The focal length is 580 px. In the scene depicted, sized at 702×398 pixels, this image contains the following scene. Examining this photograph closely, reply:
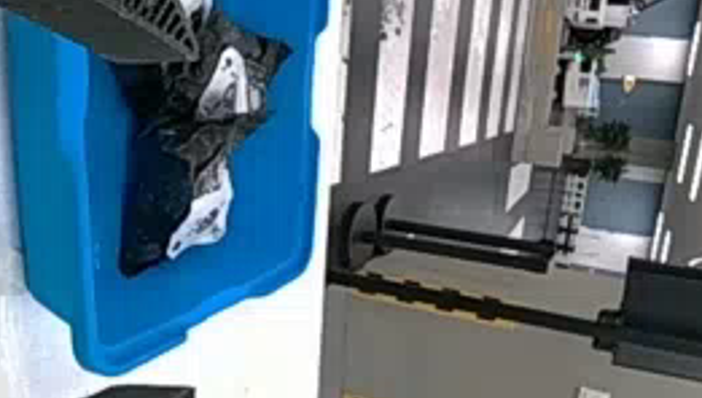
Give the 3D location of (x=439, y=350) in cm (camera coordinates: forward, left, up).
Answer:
(262.2, -41.0, -69.9)

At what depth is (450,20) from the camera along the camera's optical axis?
3.617 meters

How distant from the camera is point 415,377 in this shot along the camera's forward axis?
2692 millimetres

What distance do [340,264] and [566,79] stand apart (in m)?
7.268

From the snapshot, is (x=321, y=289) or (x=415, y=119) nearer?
(x=321, y=289)

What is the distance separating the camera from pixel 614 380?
7.545ft

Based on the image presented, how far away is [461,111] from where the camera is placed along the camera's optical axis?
4197 mm

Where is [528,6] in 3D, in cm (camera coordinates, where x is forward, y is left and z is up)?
(607.7, -188.3, 203.8)

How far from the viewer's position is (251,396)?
601 millimetres

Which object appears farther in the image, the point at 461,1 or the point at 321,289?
the point at 461,1

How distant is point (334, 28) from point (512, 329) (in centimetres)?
209.4

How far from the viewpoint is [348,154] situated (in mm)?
2565

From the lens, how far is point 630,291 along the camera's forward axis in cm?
161.6

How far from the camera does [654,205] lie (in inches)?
399.20

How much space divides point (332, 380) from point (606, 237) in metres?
9.227

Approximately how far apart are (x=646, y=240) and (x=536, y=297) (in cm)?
892.7

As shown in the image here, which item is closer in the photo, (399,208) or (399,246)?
(399,246)

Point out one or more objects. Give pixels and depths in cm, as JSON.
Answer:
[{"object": "packets", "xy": [160, 192], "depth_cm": 38.5}]
